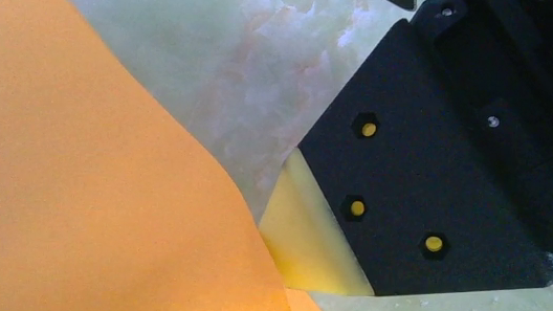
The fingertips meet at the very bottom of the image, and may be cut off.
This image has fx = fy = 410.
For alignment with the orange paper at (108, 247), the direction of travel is left.
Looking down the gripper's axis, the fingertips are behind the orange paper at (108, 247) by 47 millimeters.
